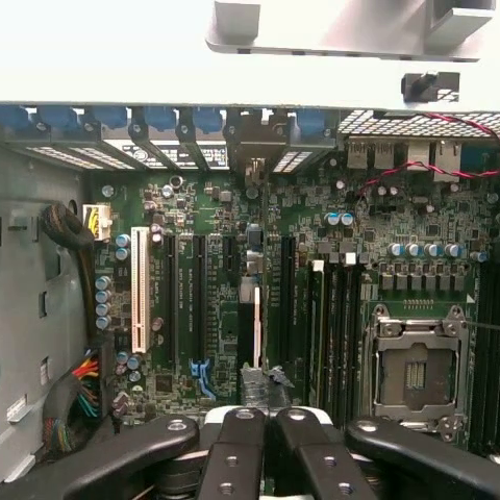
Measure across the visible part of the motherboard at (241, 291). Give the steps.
True size ~ 27.6 cm
Opposite edges: (97, 284), (485, 304)
Size in pixels = sqrt((485 - 97)**2 + (304 - 284)**2) = 389 px
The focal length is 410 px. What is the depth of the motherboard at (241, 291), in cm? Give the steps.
Distance from the camera = focal length * true size / size in pixels = 410 * 27.6 / 389 = 29.1 cm
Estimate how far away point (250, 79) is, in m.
0.13
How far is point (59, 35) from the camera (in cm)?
28.4
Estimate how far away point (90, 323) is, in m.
0.29
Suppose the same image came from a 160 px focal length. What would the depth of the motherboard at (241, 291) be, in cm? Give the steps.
Distance from the camera = focal length * true size / size in pixels = 160 * 27.6 / 389 = 11.4 cm
